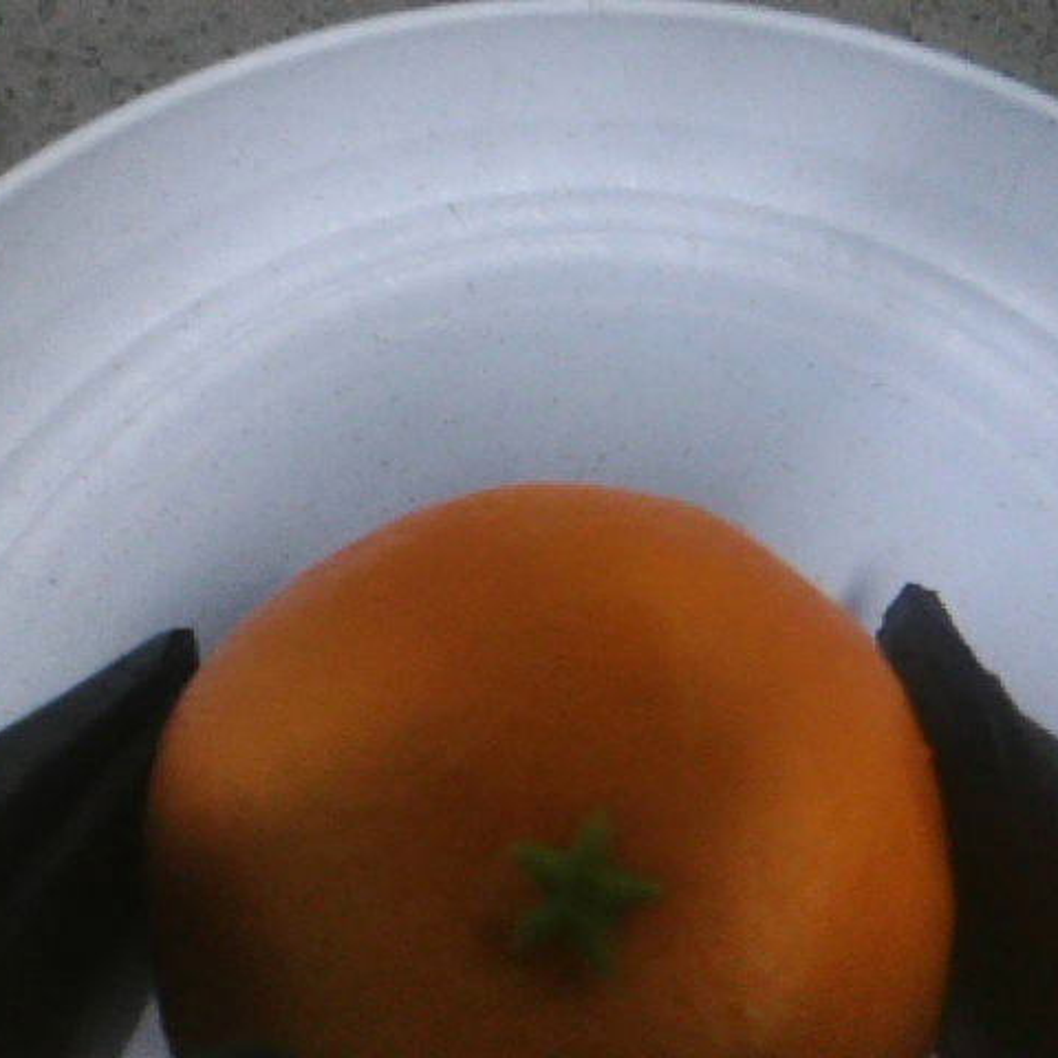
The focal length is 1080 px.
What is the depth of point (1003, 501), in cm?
14.6
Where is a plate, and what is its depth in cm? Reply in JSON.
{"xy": [843, 292], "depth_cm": 15.5}
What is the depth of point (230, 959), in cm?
7.7
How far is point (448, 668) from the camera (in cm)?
7.9
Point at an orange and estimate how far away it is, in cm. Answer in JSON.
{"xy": [534, 671], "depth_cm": 7.9}
